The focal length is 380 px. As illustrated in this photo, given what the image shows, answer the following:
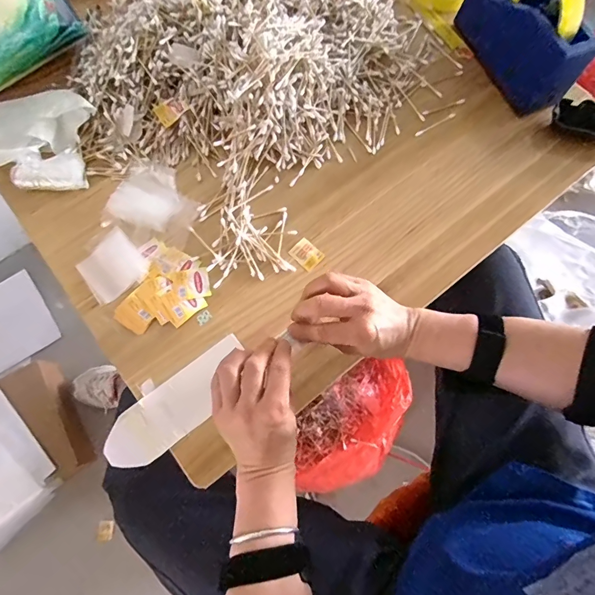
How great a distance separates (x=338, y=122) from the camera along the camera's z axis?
22.09 inches

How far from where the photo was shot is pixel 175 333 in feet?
1.55

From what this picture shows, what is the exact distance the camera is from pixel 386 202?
0.55 meters

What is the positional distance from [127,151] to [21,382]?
78.9 cm

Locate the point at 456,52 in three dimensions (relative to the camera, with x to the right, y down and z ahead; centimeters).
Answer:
(26.4, -40.6, 62.9)

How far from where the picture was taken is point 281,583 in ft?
1.00

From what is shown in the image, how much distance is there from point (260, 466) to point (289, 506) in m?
0.04

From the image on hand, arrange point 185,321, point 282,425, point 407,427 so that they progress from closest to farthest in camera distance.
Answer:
point 282,425 → point 185,321 → point 407,427

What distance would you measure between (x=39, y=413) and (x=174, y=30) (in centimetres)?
94.3

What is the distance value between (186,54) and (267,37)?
129 millimetres

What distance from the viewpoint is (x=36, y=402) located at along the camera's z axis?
0.98 metres

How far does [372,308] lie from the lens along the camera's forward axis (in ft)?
1.20

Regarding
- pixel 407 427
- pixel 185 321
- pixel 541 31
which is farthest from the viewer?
pixel 407 427

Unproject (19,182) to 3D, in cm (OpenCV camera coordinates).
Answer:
(-37.1, -15.4, 50.6)

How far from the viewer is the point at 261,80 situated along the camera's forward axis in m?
0.48

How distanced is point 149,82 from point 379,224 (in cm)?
38.7

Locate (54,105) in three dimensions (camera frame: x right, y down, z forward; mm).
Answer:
(-334, -264, 522)

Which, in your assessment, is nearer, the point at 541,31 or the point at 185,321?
the point at 185,321

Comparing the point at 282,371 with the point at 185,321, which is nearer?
the point at 282,371

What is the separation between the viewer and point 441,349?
37.3 cm

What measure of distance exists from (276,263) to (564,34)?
0.50 m

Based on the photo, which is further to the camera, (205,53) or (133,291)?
(205,53)

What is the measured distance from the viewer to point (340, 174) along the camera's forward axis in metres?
0.56
